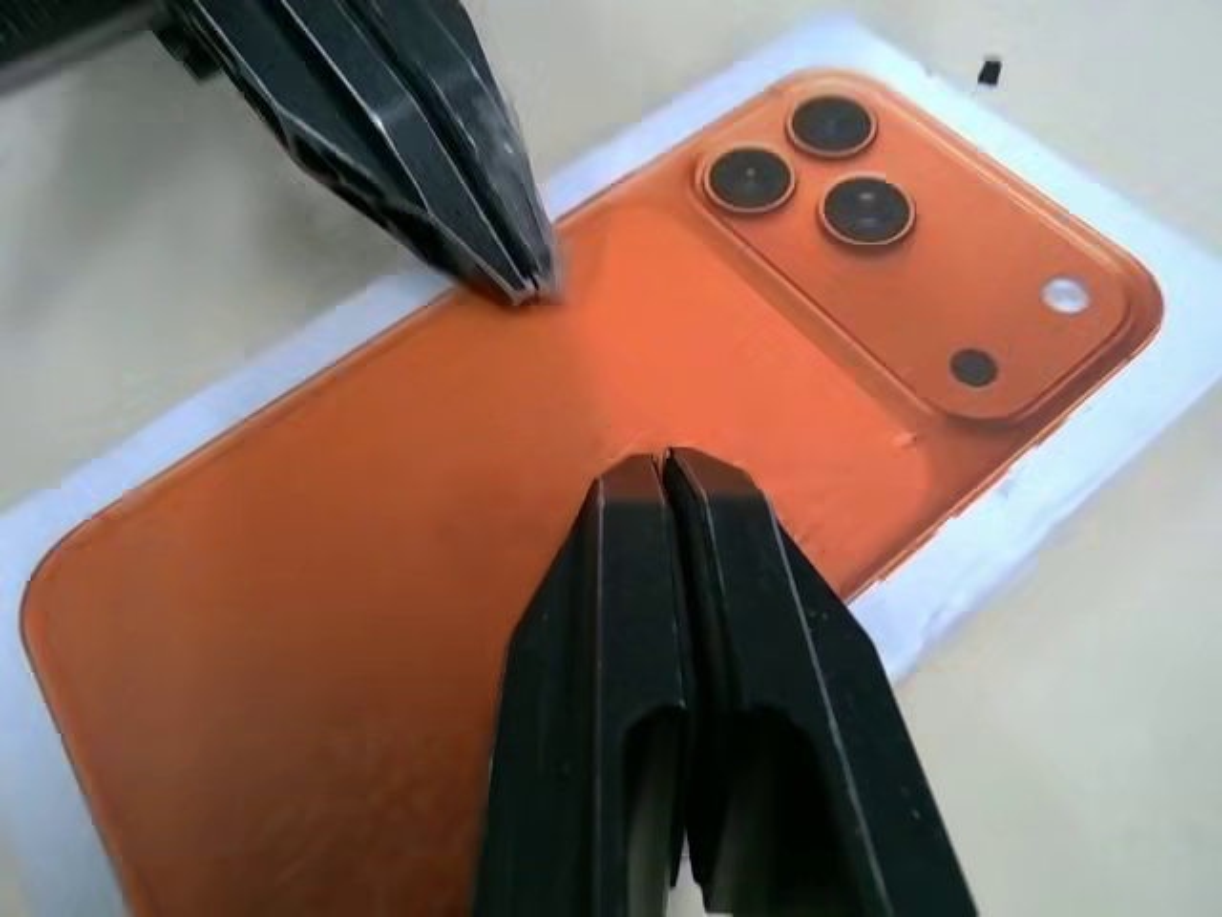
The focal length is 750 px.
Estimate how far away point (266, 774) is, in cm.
8.6
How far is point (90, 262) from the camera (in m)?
0.15
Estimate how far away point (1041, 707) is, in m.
0.10
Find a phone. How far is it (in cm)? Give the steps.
Position in the image: (825, 297)
Endpoints: (100, 827), (1065, 214)
Apparent size = √((1065 - 100)² + (827 - 214)²) = 1143 px
True size ≈ 16.0 cm
Depth = focal length × true size / apparent size = 750 × 16.0 / 1143 = 10.5 cm
